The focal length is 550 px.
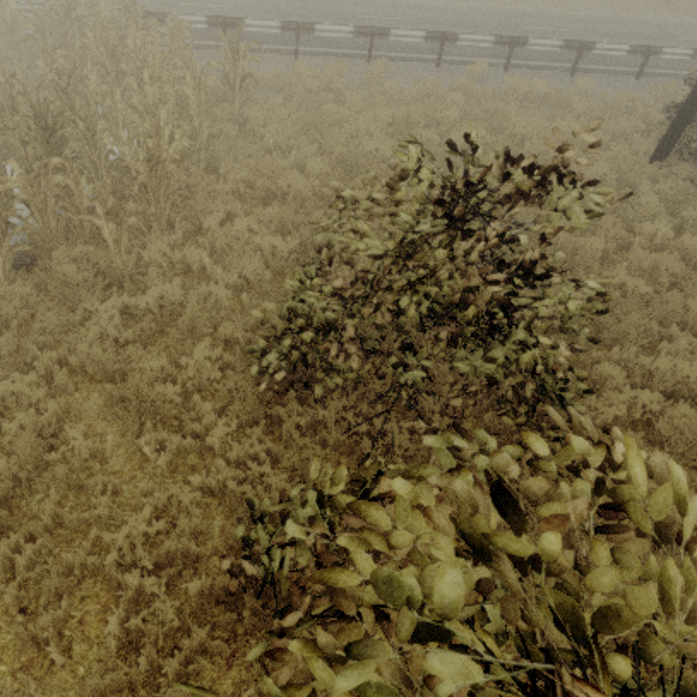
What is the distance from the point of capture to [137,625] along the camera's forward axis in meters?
4.34

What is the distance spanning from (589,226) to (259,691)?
8.78 meters

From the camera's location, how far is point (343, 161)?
10.0m

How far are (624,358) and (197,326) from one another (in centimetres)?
533

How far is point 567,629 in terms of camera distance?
1.69 metres

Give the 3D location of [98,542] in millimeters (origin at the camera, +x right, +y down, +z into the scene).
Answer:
(-2280, 1734, 4919)

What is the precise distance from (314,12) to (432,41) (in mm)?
4972

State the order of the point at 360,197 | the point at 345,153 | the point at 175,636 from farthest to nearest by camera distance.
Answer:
the point at 345,153 > the point at 360,197 > the point at 175,636

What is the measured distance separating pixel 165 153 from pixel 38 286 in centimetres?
269

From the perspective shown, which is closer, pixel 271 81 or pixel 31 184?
pixel 31 184

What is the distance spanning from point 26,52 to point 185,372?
1068cm

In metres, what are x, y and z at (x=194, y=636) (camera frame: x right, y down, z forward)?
(-1.18, 2.14, 4.22)

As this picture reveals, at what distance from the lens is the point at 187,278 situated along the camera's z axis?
7.66 metres

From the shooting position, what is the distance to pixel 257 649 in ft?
12.6

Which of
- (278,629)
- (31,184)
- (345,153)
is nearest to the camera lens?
(278,629)

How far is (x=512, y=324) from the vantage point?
450 cm

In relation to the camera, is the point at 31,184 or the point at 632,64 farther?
the point at 632,64

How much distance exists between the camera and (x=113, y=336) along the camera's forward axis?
604 cm

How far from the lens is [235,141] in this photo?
10.4m

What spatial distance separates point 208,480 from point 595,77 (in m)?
16.7

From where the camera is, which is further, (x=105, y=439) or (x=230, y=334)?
(x=230, y=334)

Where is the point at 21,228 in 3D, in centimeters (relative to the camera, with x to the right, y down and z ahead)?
(-454, -166, 705)

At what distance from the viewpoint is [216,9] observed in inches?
650
